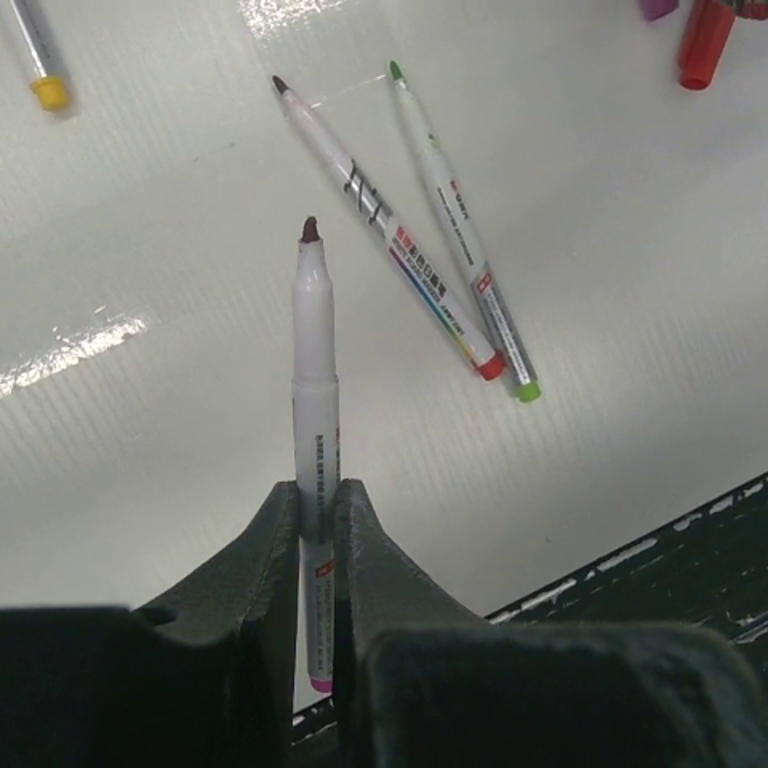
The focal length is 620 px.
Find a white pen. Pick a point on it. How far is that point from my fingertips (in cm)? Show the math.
Where the fingertips would meet: at (320, 494), depth ≈ 14.8 cm
White pen: at (437, 175), depth ≈ 22.5 cm
Forward = object depth - fingertip depth = 22.5 - 14.8 = 7.7 cm
Right of the fingertips ≈ 3.8 cm
Down from the fingertips ≈ -10.3 cm
Straight-line distance = sqrt(forward^2 + right^2 + down^2) = sqrt(7.7^2 + 3.8^2 + (-10.3)^2) = 13.4 cm
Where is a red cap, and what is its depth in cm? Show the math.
Location: (696, 68)
Opposite edges: (683, 37), (722, 52)
Span in pixels = sqrt((722 - 683)^2 + (52 - 37)^2) = 42 px
Physical span ≈ 1.5 cm
Distance from the camera = focal length * physical span / span in pixels = 620 * 1.5 / 42 = 22.1 cm
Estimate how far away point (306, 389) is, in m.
0.124
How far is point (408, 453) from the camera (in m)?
0.246
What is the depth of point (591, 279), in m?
0.247
